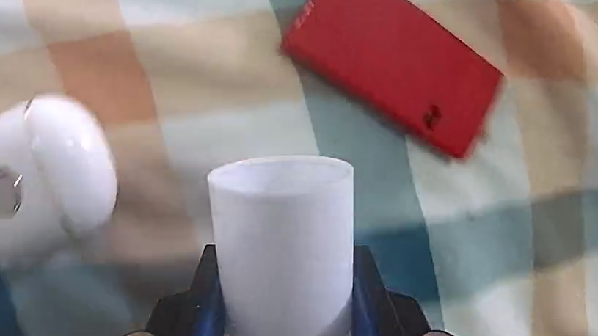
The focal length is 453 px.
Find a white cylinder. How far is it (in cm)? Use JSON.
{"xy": [281, 250], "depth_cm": 8.6}
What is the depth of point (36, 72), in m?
0.123
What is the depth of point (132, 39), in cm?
12.5
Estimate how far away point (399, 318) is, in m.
0.086
